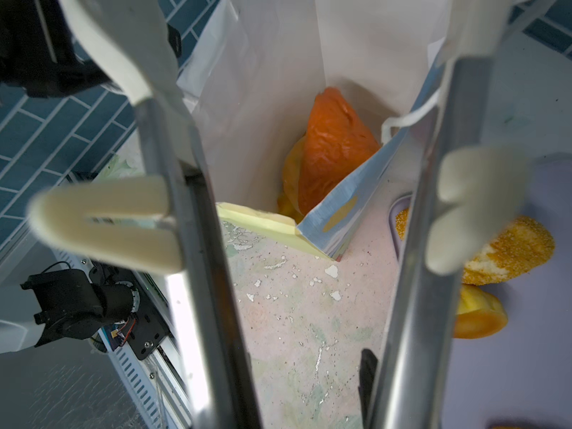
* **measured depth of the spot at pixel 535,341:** 28.8 cm.
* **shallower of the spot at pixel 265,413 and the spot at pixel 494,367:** The spot at pixel 494,367.
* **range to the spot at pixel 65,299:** 33.4 cm.
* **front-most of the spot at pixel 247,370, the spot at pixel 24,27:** The spot at pixel 247,370.
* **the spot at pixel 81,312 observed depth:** 34.3 cm.
